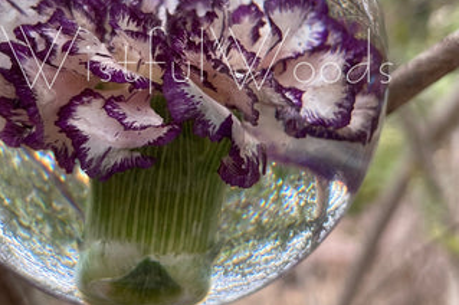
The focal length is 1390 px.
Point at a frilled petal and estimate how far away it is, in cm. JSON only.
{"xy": [112, 131], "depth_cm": 21.6}
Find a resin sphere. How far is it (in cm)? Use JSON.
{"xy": [150, 72], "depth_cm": 21.8}
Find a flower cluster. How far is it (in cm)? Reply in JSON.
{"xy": [147, 65], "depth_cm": 21.8}
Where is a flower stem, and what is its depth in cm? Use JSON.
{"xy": [154, 230], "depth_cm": 23.0}
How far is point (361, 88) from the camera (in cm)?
23.4
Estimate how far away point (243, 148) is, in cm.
22.1
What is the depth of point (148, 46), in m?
0.218
